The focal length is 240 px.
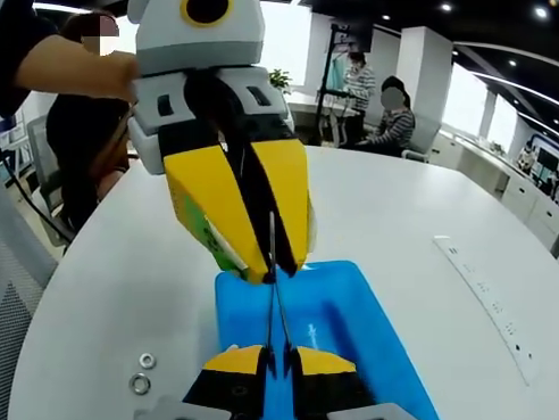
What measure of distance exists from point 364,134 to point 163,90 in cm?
256.0

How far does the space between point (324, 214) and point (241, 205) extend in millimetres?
311

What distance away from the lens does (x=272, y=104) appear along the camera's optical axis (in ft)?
0.361

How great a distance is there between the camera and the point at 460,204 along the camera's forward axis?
50.8 cm

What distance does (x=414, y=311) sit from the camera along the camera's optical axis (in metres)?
0.218

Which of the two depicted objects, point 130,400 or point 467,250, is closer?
point 130,400

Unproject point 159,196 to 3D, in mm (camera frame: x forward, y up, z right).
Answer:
(374, 28, -203)

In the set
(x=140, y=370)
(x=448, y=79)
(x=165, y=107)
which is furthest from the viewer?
(x=448, y=79)

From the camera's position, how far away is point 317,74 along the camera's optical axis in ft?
12.434

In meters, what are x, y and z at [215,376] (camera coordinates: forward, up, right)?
(0.069, -0.058, -0.023)

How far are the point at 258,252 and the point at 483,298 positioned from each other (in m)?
0.356

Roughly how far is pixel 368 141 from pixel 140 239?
6.458 feet

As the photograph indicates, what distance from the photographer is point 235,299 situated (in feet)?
0.605

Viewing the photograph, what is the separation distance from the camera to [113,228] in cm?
29.0

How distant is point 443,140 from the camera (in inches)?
99.20

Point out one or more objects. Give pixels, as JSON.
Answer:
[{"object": "tweezers", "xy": [274, 291]}]

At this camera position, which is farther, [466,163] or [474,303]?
[466,163]

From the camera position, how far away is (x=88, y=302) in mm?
180
